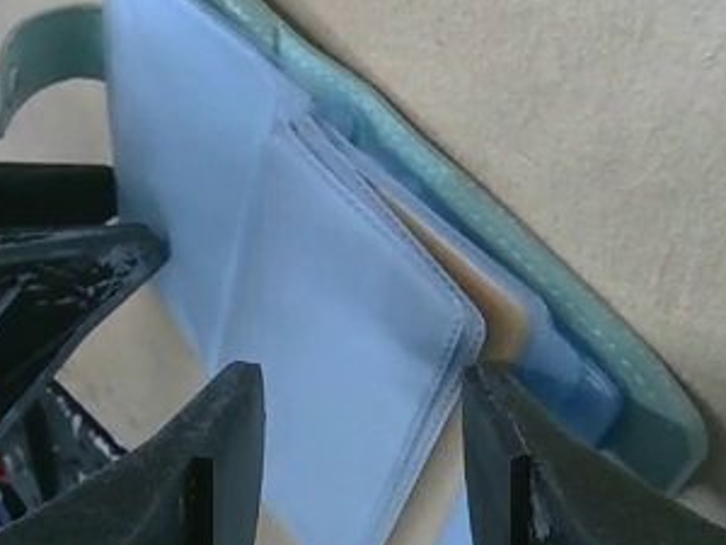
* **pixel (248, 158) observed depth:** 7.3 inches
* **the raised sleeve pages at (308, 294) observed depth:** 7.3 inches
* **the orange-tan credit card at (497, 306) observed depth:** 5.8 inches
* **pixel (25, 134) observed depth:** 12.5 inches
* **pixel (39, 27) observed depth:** 8.2 inches
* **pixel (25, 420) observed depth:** 16.0 inches
